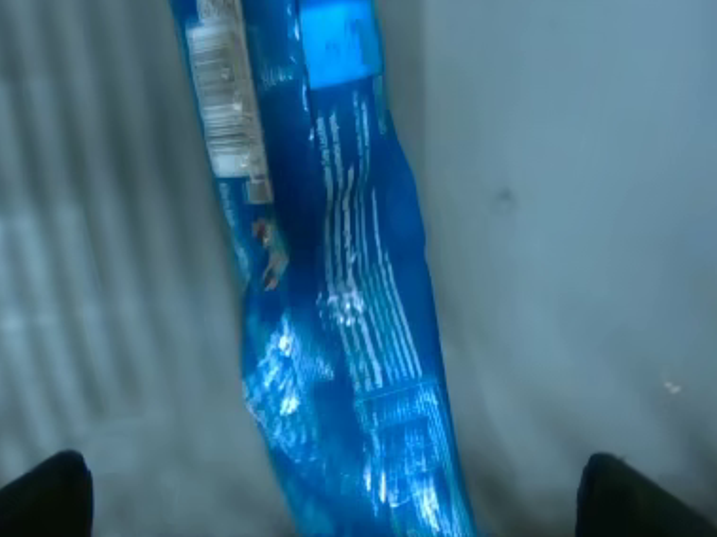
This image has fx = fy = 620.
[request] How far in the gripper's pointing direction does the blue packet at (x=335, y=288) lie beyond the fingertips? Roughly is fine. Don't use digits.
[reply] Eight centimetres.
[request] Please check if the fingers are aligned to the blue packet at (x=335, y=288) within 2 centimetres. Return a boolean.
[reply] True
